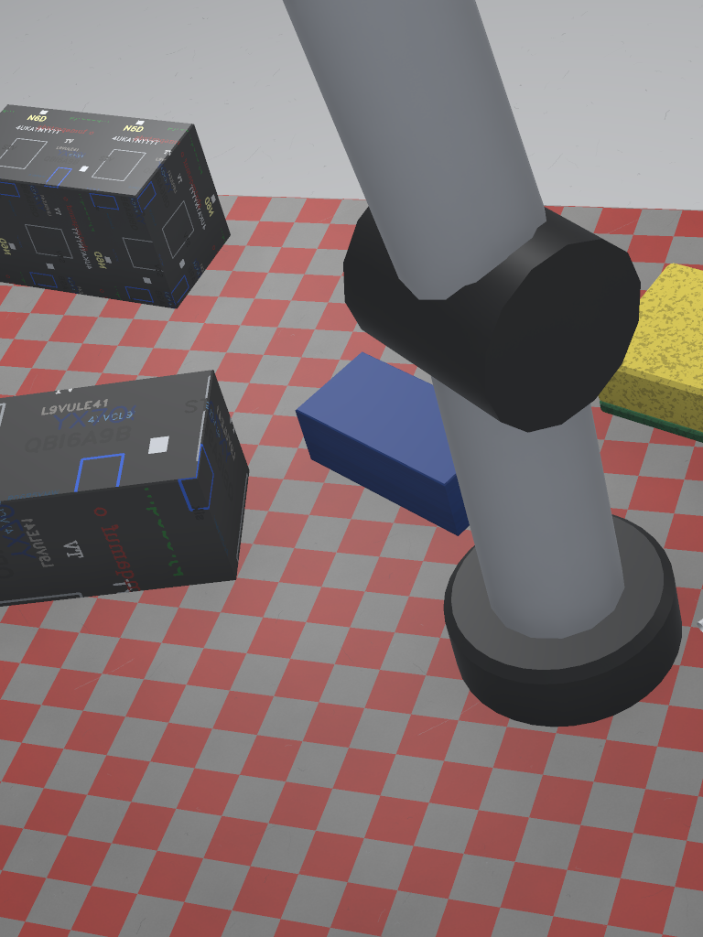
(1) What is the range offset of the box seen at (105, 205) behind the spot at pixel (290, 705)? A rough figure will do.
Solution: 0.17 metres
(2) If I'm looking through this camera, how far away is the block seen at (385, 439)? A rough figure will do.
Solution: 0.92 metres
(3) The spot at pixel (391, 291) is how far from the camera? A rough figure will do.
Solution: 0.72 metres
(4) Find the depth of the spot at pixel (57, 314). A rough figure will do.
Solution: 1.10 metres
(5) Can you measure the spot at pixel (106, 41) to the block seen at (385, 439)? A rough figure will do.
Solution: 1.73 metres
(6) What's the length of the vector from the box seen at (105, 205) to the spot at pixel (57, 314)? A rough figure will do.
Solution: 0.08 metres
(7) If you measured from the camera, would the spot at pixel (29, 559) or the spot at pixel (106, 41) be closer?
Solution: The spot at pixel (29, 559)
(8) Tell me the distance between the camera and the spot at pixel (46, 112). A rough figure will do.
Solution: 1.10 metres
